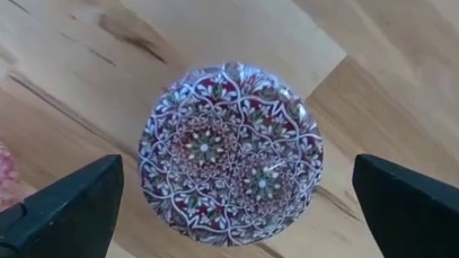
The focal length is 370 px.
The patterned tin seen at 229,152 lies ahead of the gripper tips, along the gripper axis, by 0.3 in.
